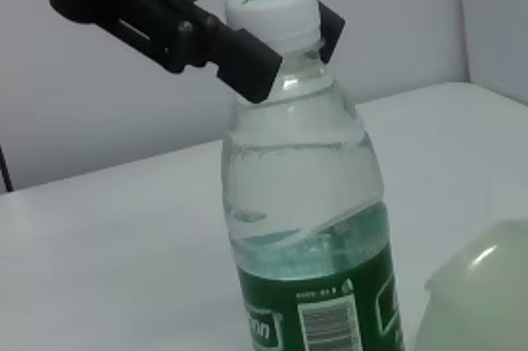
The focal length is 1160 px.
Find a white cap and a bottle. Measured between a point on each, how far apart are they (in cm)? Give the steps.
White cap: pixel (277, 14), depth ≈ 39.2 cm
Bottle: pixel (304, 177), depth ≈ 40.9 cm
Difference in the image plane ≈ 5.4 cm
Depth difference = 40.9 − 39.2 = 1.7 cm
Distance = √(difference in the image plane² + depth difference²) = √(5.4² + 1.7²) = 5.7 cm
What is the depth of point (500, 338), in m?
0.49
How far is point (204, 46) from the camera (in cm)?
39.2
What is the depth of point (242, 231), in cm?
42.5
